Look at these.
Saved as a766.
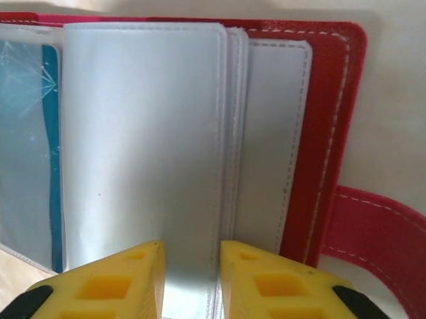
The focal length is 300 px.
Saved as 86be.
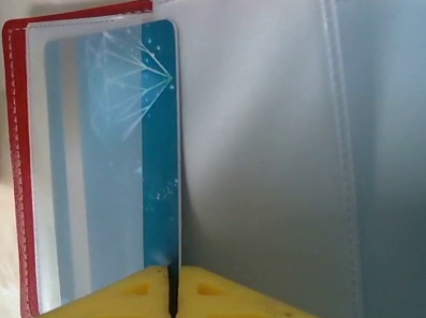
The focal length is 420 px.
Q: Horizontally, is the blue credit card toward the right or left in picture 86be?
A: Left.
